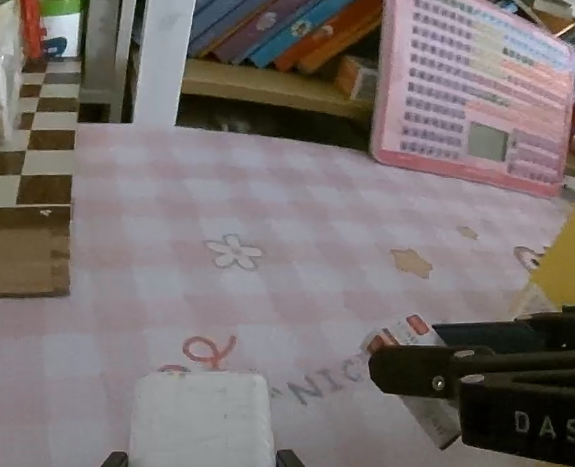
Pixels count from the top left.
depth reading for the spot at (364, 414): 261mm.
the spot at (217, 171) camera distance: 424mm.
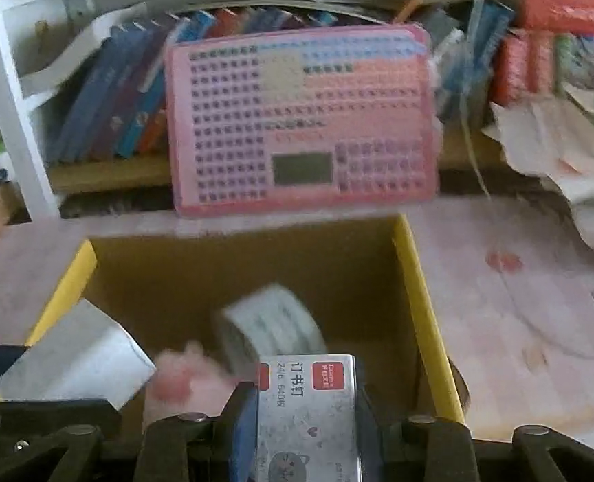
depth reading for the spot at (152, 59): 638mm.
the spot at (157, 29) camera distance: 619mm.
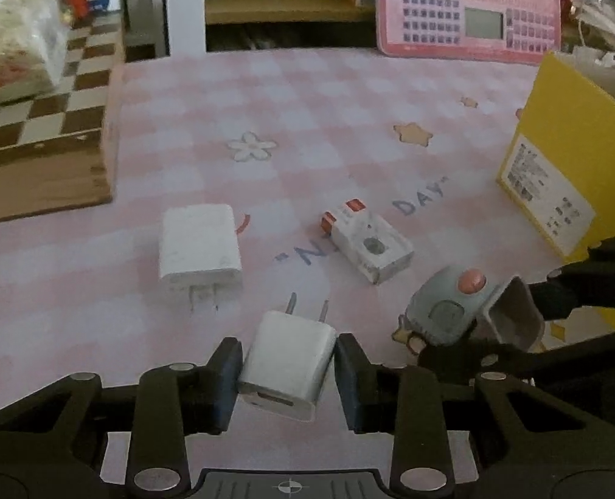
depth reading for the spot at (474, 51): 522mm.
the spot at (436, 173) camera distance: 347mm.
